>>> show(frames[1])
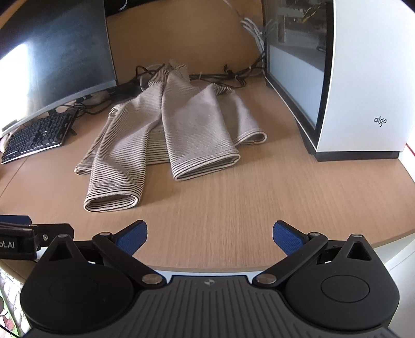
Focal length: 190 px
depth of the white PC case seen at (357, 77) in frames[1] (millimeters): 156
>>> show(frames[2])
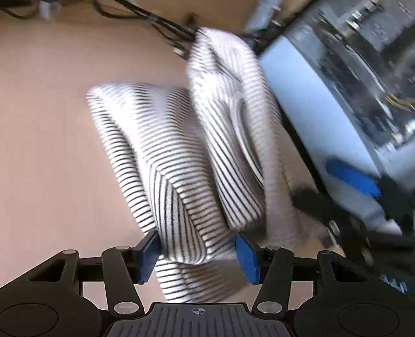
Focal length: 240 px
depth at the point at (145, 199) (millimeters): 150
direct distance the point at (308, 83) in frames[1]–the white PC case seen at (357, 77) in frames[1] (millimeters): 90
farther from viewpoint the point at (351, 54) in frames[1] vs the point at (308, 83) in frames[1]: point at (308, 83) in frames[1]
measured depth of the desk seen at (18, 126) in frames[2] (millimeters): 133
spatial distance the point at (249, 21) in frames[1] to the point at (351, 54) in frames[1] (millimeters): 391
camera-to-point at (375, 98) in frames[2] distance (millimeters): 300
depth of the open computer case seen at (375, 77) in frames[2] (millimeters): 286
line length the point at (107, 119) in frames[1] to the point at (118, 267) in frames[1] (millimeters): 492
